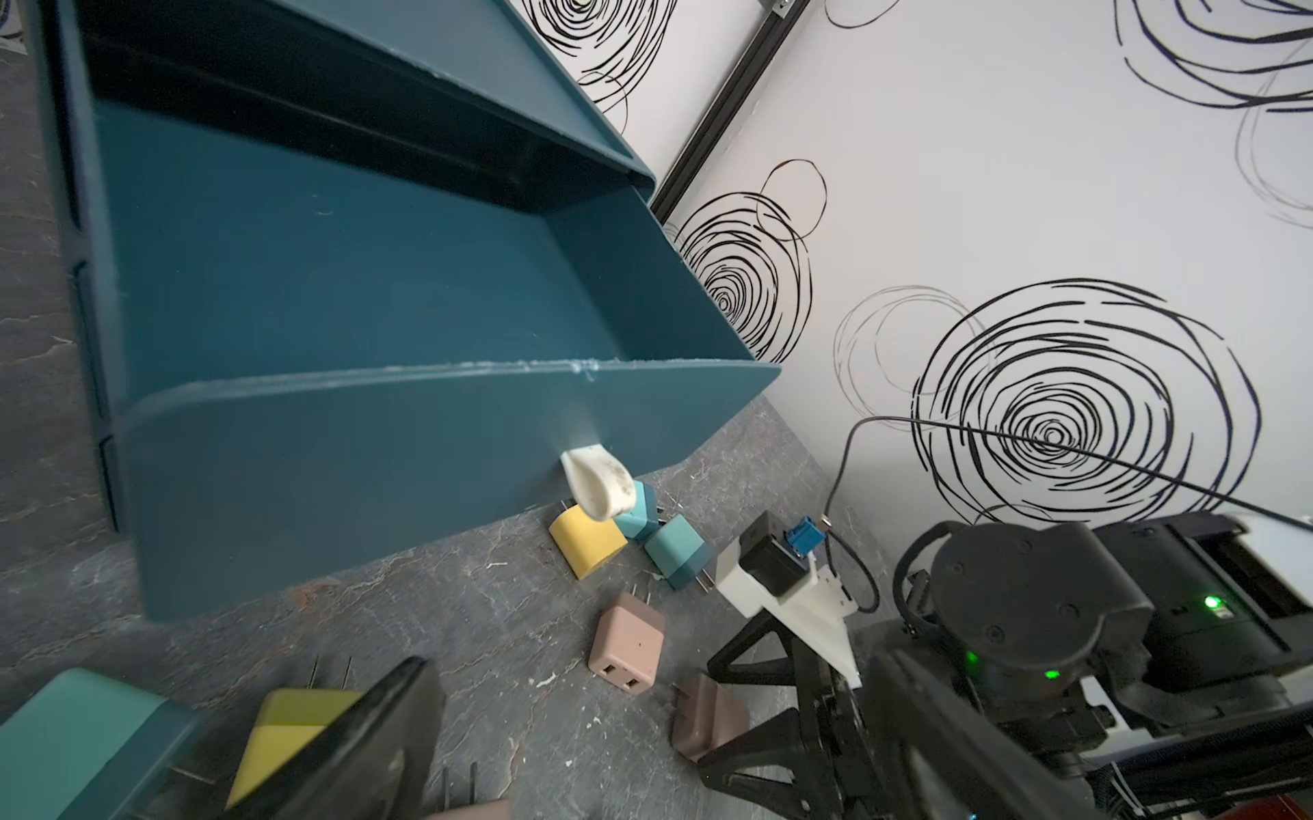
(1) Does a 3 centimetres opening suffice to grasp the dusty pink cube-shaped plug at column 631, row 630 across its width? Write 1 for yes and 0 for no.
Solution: 0
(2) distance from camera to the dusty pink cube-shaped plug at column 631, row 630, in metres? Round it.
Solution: around 0.30 metres
